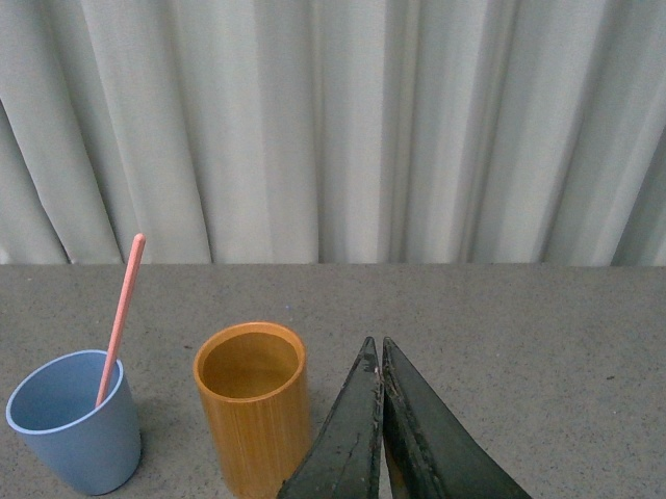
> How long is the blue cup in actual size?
About 116 mm.
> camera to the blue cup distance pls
About 304 mm.
